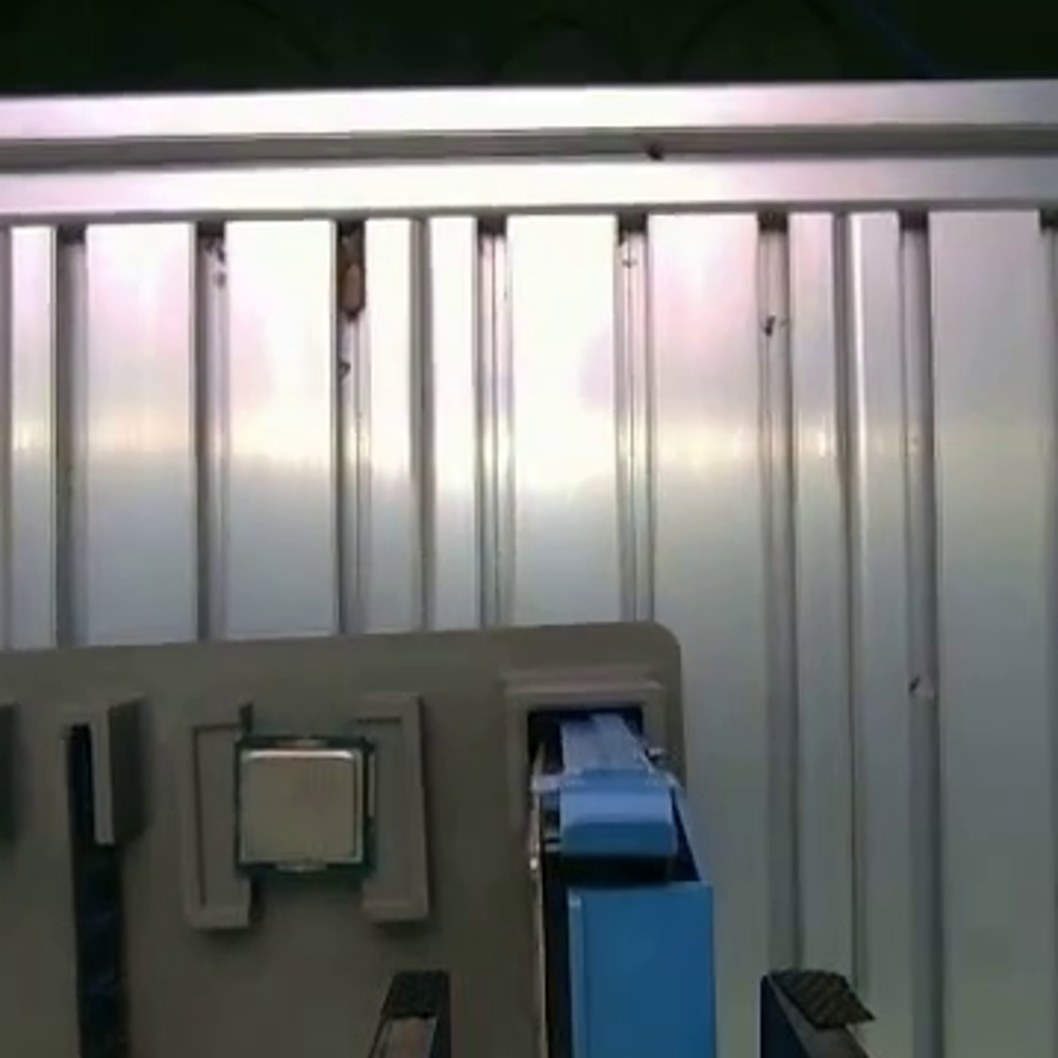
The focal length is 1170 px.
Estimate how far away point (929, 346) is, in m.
0.331
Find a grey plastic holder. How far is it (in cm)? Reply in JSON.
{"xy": [254, 976], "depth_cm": 31.6}
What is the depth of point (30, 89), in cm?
116.6
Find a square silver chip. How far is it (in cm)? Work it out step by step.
Position in the image: (299, 788)
Opposite edges: (240, 807), (366, 807)
Span in pixels = 366 − 240 = 126 px
Real span ≈ 3.3 cm
Distance from the camera = focal length × real span / span in pixels = 1170 × 3.3 / 126 = 30.6 cm
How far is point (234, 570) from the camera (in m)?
0.327
